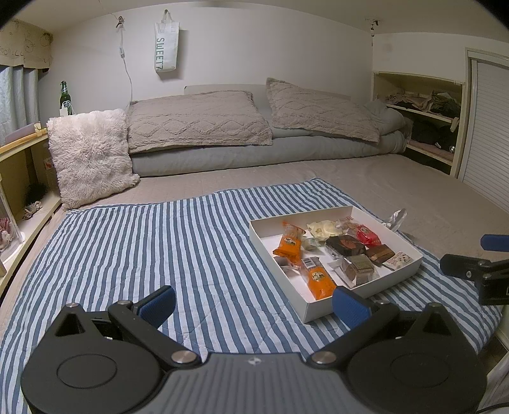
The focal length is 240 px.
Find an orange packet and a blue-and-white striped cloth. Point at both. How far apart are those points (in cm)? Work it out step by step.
Orange packet: pixel (320, 283), depth ≈ 40.6 cm
Blue-and-white striped cloth: pixel (110, 253), depth ≈ 50.5 cm
Difference in the image plane ≈ 47.3 cm
Depth difference = 50.5 - 40.6 = 9.9 cm
Distance = √(difference in the image plane² + depth difference²) = √(47.3² + 9.9²) = 48.3 cm
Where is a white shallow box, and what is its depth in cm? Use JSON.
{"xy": [266, 231], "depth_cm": 58.7}
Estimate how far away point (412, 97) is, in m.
1.314
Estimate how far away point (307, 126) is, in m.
1.185
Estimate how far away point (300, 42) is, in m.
1.193
